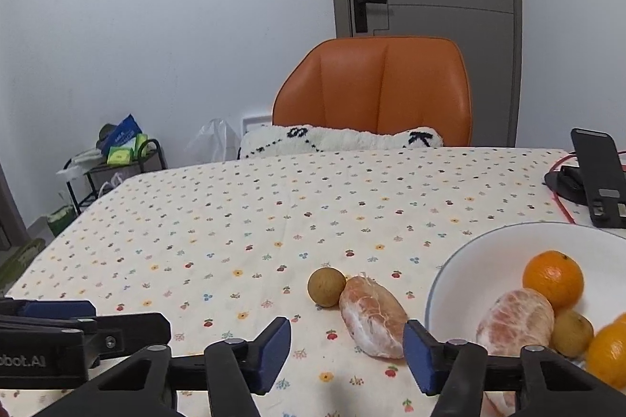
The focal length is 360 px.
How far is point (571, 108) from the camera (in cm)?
108.1
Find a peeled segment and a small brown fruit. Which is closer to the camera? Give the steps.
Peeled segment: pixel (373, 323), depth: about 19.6 cm
Small brown fruit: pixel (326, 287), depth: about 23.1 cm
Compare the depths: 19.6 < 23.1
Answer: peeled segment
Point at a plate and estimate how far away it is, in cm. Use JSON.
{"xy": [621, 250], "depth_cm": 20.5}
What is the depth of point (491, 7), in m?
1.30
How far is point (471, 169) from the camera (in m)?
0.42
